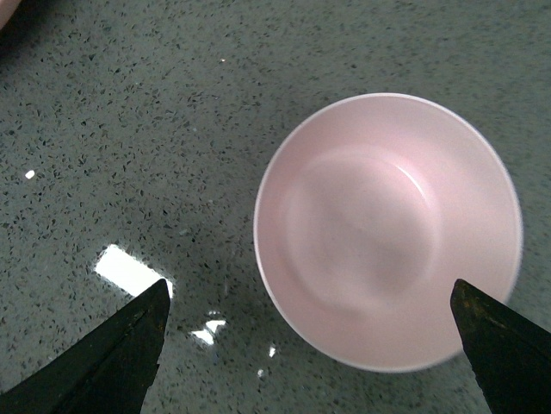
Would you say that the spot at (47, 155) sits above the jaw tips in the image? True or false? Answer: True.
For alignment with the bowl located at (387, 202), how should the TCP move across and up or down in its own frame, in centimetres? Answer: Shift 5.4 centimetres right and 2.2 centimetres down.
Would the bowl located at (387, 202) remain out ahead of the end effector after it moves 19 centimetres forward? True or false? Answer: false
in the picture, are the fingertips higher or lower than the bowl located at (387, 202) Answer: In the picture, the fingertips appear lower than the bowl located at (387, 202).
